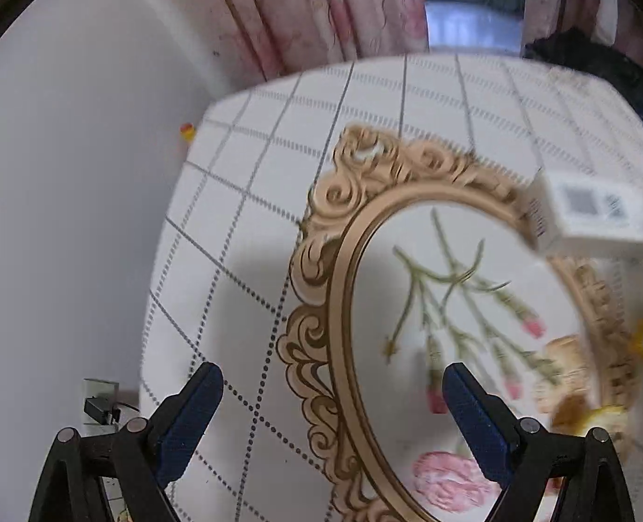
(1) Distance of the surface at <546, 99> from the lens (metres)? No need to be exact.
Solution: Roughly 0.17 metres.
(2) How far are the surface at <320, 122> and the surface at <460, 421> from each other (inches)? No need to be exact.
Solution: Around 8 inches, point to point.
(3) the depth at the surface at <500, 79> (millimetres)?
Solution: It's about 187 millimetres away.
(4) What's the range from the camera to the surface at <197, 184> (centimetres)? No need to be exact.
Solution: 22 centimetres from the camera.
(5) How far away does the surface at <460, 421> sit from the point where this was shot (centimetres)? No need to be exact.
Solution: 8 centimetres, roughly.
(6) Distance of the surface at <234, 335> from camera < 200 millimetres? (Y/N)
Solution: Y
